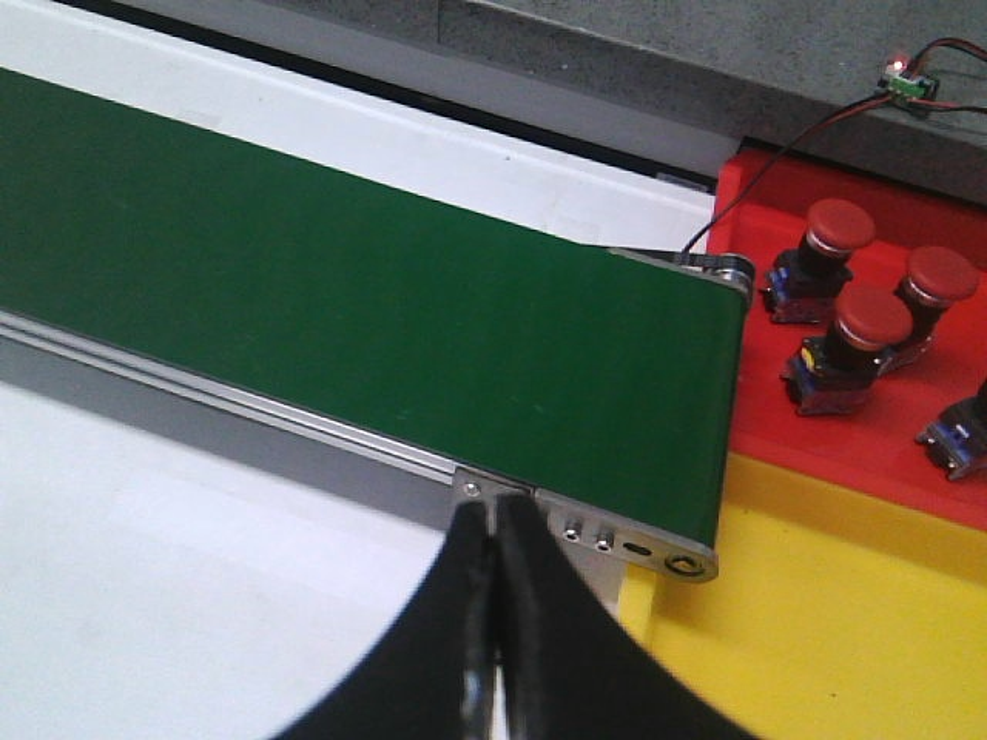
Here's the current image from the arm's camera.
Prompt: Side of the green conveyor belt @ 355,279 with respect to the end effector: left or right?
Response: Left

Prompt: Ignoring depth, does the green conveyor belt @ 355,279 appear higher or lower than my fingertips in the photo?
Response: Higher

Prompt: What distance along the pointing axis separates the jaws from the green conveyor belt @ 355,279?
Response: 26.2 centimetres

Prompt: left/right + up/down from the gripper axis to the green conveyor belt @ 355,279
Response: Left: 7.0 centimetres, down: 2.6 centimetres

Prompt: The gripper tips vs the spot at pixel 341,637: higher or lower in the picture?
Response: Higher

